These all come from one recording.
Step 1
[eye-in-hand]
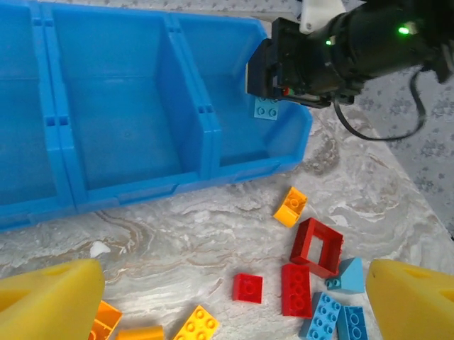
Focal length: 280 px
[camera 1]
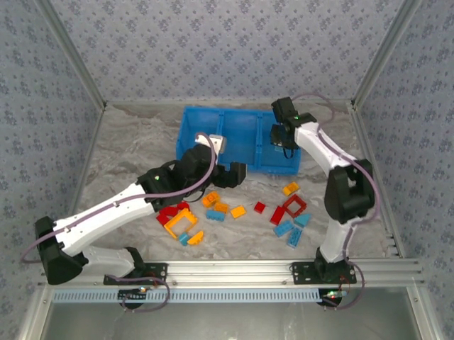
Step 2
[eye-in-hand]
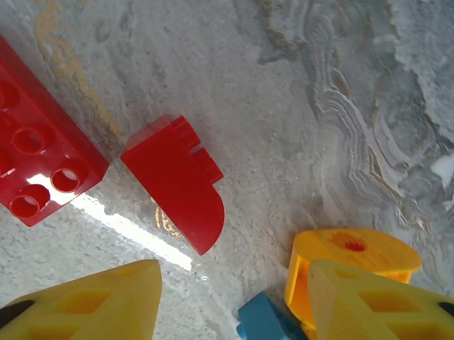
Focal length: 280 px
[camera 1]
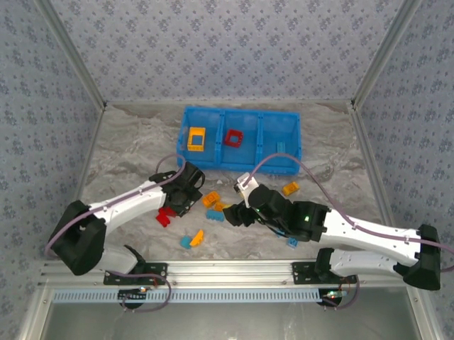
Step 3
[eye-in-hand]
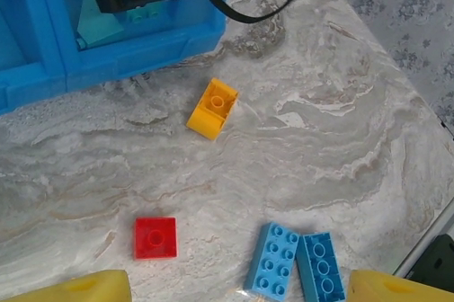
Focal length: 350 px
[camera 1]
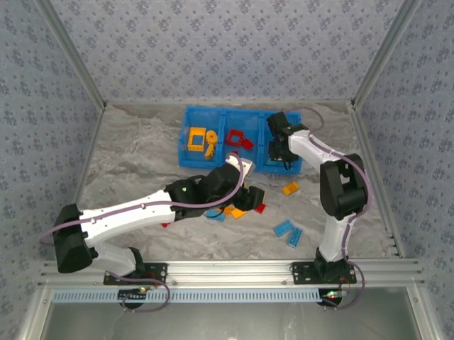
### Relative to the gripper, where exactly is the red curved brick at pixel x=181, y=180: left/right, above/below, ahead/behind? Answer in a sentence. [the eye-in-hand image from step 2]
The fingertips need to go 1.8 centimeters left, 2.8 centimeters up and 1.5 centimeters forward.

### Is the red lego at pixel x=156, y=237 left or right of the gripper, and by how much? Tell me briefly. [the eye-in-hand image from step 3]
About 6.4 centimeters left.

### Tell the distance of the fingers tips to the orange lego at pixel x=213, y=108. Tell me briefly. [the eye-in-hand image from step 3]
Around 26.5 centimeters, I'd say.

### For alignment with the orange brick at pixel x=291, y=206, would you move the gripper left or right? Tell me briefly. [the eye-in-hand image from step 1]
Should be right.

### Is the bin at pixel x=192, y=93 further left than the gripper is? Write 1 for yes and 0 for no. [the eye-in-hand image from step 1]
1

